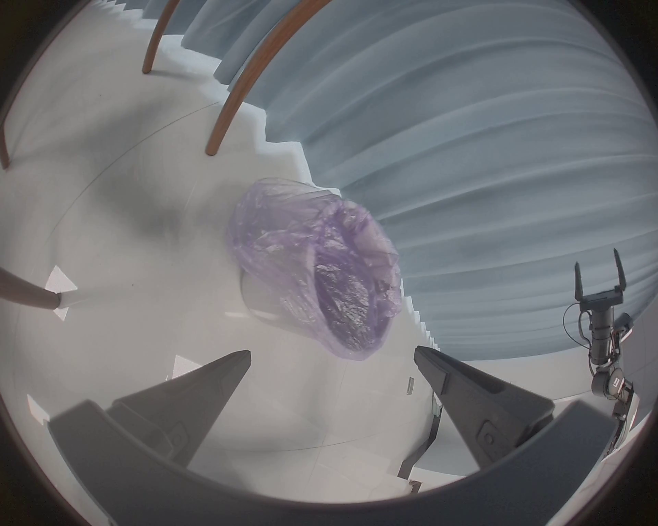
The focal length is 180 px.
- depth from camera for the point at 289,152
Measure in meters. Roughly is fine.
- 0.51 m
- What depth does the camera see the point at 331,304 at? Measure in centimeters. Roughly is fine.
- 19 cm
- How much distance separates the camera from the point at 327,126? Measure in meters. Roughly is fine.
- 0.44 m
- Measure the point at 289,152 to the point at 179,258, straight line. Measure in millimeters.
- 458 mm
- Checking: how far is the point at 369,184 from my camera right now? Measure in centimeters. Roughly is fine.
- 56 cm
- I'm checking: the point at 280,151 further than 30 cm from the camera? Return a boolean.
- true
